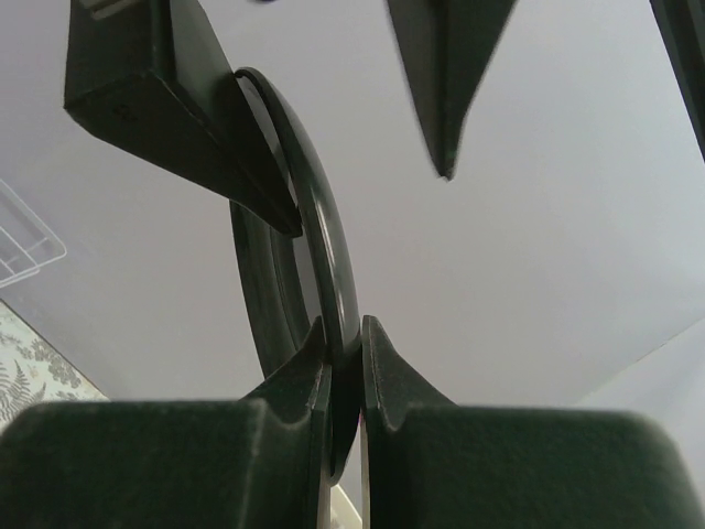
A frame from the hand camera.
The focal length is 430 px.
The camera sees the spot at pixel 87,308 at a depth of 59.7 centimeters.
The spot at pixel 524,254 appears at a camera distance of 70.5 centimeters.
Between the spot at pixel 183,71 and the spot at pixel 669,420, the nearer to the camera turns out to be the spot at pixel 183,71.
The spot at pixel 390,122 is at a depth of 61.2 centimeters.
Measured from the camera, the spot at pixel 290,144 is 12.3 centimeters away.
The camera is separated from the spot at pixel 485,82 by 61.8 centimeters.
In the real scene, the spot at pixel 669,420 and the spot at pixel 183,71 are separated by 83.7 centimeters, point to point.
